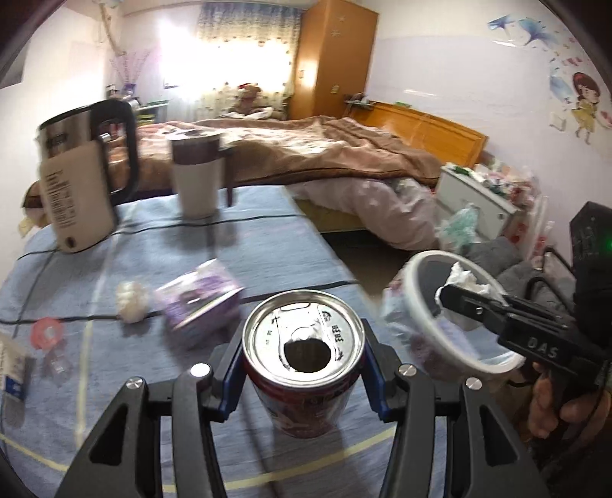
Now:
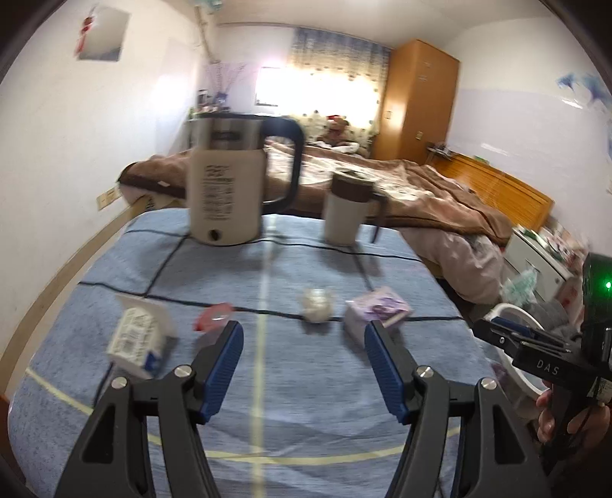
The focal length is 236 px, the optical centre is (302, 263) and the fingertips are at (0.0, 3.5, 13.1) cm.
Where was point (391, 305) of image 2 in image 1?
[210, 287]
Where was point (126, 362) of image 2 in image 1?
out of view
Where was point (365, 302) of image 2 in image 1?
[176, 288]
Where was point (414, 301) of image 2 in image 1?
[275, 270]
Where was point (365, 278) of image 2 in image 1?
[212, 252]
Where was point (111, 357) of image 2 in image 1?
out of view
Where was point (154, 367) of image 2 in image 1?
[16, 392]
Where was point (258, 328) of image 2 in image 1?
[85, 336]
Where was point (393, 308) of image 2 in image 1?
[212, 291]
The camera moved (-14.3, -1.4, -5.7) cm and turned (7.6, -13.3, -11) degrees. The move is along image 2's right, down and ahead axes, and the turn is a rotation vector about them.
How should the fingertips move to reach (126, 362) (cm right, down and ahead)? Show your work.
In image 1: out of view, so can't triangulate
Depth by eye ≈ 14.1 cm
Right of the camera ≈ -14.6 cm
Down from the camera ≈ 8.2 cm
From the fingertips = (right, down, depth) − fingertips = (-14.6, 8.2, 14.1) − (0.0, 3.5, 13.1) = (-14.6, 4.7, 1.0) cm
If I closed now, would that point be between the fingertips? no
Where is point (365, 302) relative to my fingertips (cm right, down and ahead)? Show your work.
In image 1: (176, 288)
Lens distortion: too large to triangulate
Depth by eye ≈ 26.2 cm
Right of the camera ≈ 7.3 cm
Down from the camera ≈ 4.4 cm
From the fingertips = (right, down, depth) − fingertips = (7.3, 4.4, 26.2) − (0.0, 3.5, 13.1) = (7.3, 0.9, 13.1) cm
If I closed now, would that point be between the fingertips? no
